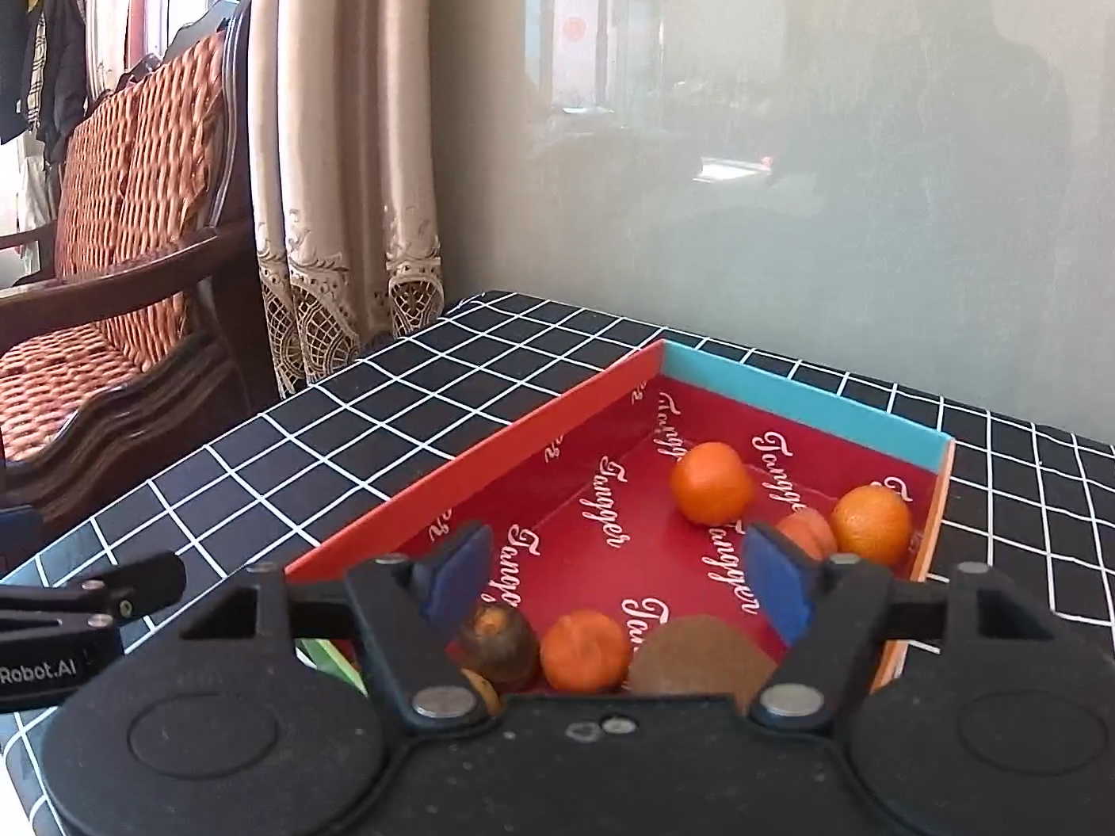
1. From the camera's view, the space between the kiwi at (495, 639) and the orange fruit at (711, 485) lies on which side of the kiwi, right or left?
right
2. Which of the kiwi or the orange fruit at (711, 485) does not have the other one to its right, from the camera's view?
the orange fruit
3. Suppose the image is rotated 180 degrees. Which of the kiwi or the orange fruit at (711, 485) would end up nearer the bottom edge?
the orange fruit
